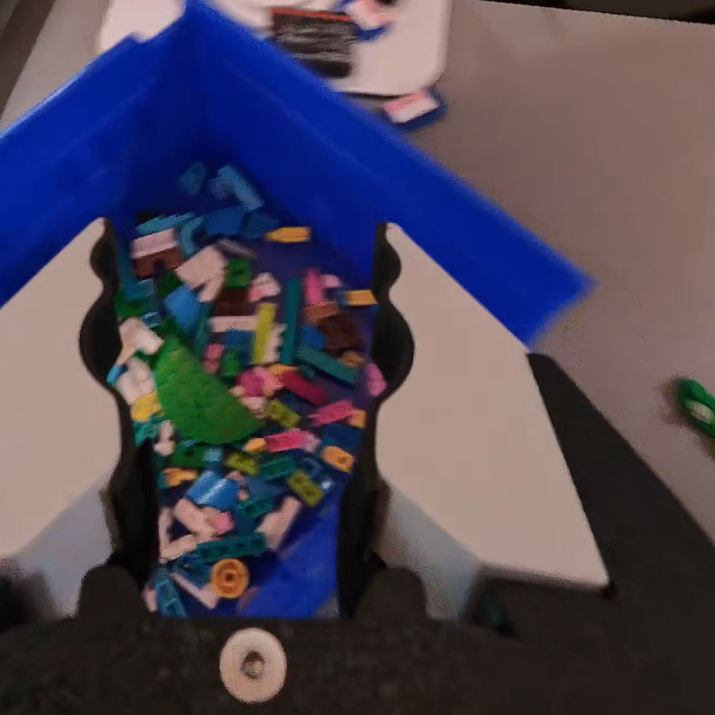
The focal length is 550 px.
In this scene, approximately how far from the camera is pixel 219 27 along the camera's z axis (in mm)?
224

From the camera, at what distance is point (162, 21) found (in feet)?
1.086

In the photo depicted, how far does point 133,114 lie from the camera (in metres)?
0.244

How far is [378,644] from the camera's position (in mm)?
57

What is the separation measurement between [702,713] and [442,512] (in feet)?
0.088

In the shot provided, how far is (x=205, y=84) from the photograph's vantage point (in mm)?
265

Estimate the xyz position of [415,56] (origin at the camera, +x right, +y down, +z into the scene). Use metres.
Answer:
(0.035, -0.193, 0.344)

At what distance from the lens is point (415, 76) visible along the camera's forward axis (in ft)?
1.114

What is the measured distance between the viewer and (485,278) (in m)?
0.239

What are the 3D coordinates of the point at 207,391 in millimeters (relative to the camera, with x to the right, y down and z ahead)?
(-76, 16, 271)

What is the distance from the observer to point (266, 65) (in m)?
0.224

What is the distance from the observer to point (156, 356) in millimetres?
278

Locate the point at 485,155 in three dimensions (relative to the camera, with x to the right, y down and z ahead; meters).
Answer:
(0.072, -0.121, 0.335)
